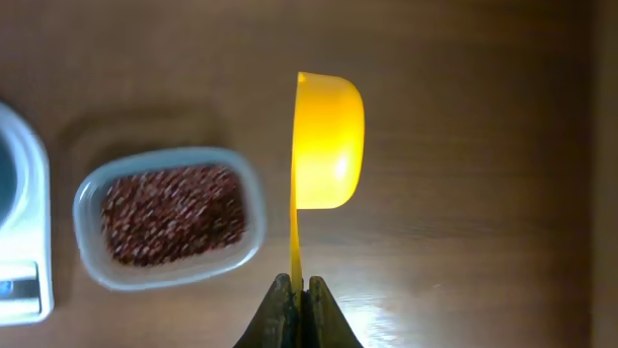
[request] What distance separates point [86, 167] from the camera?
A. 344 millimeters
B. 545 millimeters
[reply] A. 344 millimeters
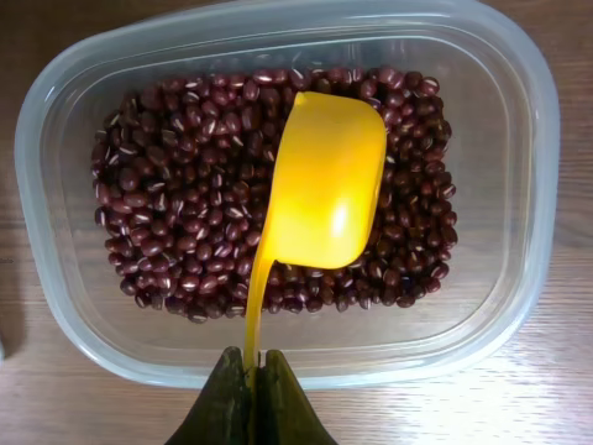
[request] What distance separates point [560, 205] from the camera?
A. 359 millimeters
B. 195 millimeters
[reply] B. 195 millimeters
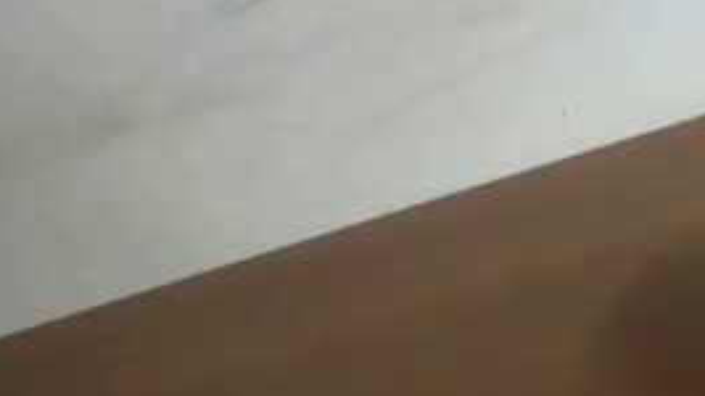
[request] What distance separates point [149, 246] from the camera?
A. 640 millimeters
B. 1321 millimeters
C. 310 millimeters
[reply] A. 640 millimeters
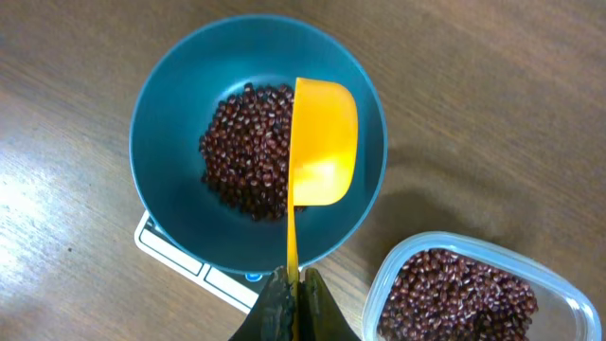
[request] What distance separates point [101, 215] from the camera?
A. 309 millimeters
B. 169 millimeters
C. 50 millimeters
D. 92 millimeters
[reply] A. 309 millimeters
